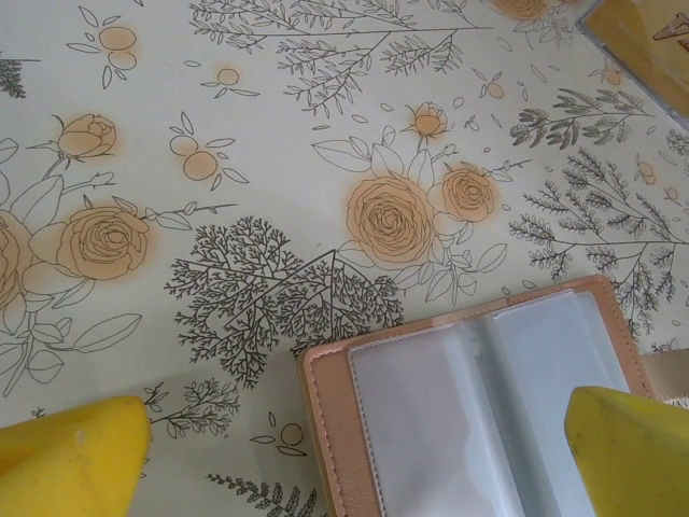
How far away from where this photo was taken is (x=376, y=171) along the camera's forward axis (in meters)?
0.18

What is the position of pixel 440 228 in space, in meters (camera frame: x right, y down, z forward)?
(0.040, -0.013, 0.181)

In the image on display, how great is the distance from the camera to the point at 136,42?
0.537 ft

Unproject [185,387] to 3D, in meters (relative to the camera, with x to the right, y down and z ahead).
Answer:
(-0.053, 0.041, 0.135)

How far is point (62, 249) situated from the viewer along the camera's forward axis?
0.14 m

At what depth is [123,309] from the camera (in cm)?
13.6

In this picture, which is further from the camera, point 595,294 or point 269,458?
point 595,294

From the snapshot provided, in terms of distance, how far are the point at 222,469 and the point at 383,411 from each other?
5.6 cm

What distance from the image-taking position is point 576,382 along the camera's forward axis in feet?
0.56

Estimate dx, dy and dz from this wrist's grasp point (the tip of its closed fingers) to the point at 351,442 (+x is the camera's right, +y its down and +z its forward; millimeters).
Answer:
(-1, 25, 42)

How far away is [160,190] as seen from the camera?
15.1 cm

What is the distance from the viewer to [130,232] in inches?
5.65

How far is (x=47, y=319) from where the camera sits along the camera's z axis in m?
0.13

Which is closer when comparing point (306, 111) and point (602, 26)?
point (306, 111)

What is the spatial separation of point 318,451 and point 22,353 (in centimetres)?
9.5

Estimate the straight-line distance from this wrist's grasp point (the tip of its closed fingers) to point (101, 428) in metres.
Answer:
0.05

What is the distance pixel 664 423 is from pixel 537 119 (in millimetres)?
183

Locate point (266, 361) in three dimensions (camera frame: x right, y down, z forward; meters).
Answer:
(-0.028, 0.035, 0.145)

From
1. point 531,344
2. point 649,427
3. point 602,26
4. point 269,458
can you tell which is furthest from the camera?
point 602,26

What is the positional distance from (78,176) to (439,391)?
15.0cm

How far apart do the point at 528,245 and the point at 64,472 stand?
0.18 metres

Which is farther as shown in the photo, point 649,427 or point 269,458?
point 269,458

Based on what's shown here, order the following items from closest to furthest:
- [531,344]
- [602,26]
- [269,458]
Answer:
[269,458] → [531,344] → [602,26]

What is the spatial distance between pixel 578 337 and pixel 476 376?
0.05 meters

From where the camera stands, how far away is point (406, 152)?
187mm

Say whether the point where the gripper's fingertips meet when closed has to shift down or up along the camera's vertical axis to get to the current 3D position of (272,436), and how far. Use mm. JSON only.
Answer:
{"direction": "down", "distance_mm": 25}

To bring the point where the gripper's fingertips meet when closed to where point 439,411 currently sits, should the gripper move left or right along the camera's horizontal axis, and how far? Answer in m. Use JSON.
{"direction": "right", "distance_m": 0.032}
